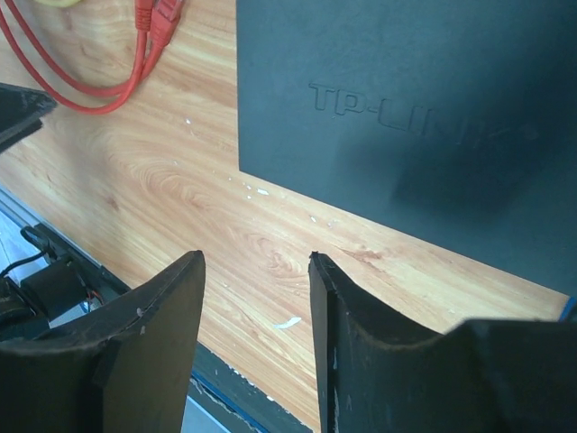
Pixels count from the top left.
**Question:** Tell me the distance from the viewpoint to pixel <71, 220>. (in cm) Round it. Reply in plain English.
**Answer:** Close to 45 centimetres.

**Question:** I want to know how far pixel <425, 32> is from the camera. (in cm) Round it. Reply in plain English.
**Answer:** About 13 centimetres.

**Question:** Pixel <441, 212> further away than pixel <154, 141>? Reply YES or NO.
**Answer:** NO

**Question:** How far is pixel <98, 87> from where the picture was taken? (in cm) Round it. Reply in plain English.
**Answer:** 30 centimetres, roughly.

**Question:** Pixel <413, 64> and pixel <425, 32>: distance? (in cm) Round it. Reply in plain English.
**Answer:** Looks like 1 centimetre.

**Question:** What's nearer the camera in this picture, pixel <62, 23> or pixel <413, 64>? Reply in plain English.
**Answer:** Pixel <413, 64>, I think.

